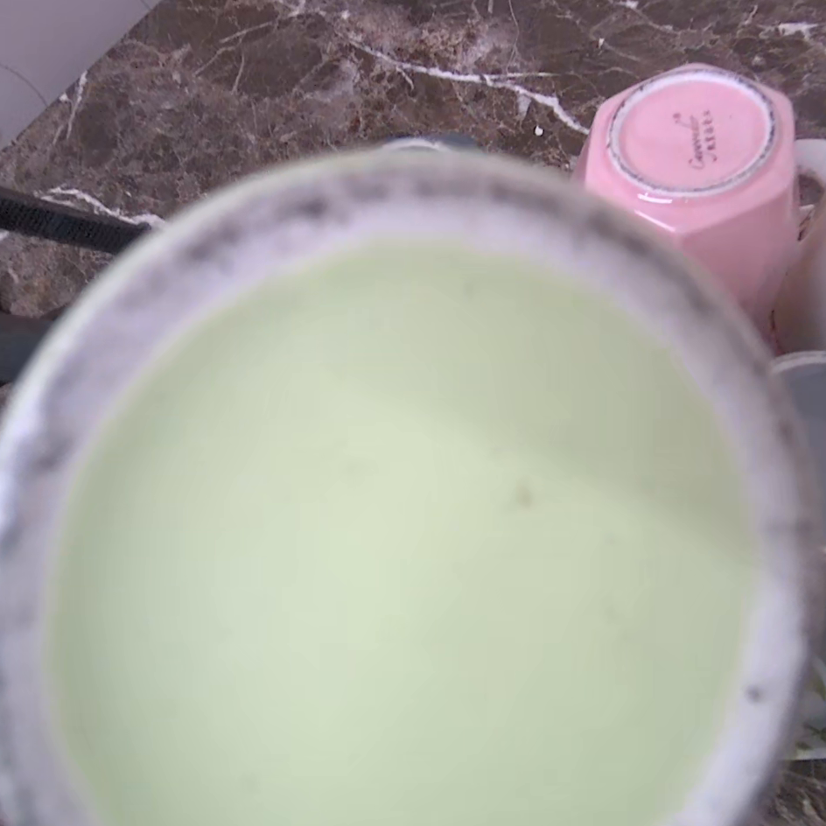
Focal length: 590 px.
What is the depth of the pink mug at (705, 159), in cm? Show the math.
Actual size ≈ 6.6 cm
Edge pixels: (624, 92), (796, 234)
Size in pixels = sqrt((796 - 624)^2 + (234 - 92)^2) = 223 px
Distance from the camera = focal length * actual size / size in pixels = 590 * 6.6 / 223 = 17.5 cm
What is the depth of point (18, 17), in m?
0.468
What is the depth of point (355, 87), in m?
0.389
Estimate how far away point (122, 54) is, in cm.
46.0
